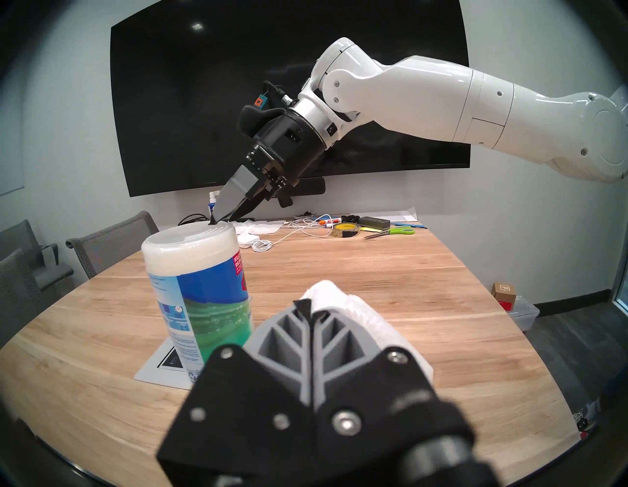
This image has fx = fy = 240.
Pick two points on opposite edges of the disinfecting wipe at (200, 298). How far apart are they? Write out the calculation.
Actual size ~ 9.9 cm
Opposite edges: (161, 312), (245, 283)
Size in pixels = sqrt((245 - 161)**2 + (312 - 283)**2) = 89 px
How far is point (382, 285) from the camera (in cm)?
53.0
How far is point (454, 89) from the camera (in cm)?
22.1
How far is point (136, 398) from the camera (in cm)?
28.2
